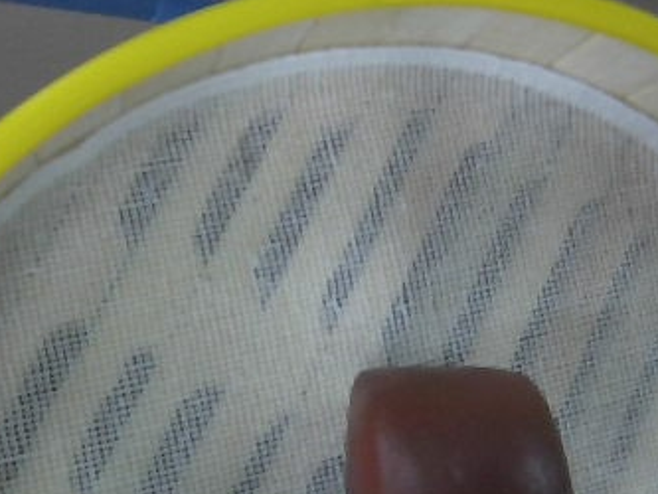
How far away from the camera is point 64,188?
0.162 meters

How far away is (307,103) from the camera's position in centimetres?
17.6

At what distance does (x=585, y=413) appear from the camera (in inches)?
7.31

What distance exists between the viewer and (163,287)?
16.9 centimetres

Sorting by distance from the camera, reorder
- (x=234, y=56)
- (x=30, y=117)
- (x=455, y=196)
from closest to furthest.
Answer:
(x=30, y=117), (x=234, y=56), (x=455, y=196)

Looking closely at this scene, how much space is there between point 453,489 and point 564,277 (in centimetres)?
6.2

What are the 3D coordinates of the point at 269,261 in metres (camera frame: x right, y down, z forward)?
(-0.011, 0.003, 0.175)

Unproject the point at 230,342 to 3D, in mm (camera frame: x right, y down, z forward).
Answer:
(-19, 18, 171)

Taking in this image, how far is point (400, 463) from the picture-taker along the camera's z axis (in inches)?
5.67

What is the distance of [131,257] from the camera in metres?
0.168

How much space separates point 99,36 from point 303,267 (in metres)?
0.123

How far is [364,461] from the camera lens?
0.150 meters

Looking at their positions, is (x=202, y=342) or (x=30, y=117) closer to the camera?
(x=30, y=117)

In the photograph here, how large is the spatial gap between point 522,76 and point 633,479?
0.280ft

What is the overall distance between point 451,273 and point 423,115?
32mm

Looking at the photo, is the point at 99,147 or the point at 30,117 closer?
the point at 30,117

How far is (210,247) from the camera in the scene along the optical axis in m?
0.172

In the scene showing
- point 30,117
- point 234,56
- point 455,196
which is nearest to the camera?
point 30,117

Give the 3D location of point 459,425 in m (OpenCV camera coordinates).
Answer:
(0.021, 0.029, 0.148)

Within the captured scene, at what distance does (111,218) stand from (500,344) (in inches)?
3.15

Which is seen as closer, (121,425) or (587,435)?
(121,425)

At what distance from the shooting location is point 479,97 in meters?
0.183

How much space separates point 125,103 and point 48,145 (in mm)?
16
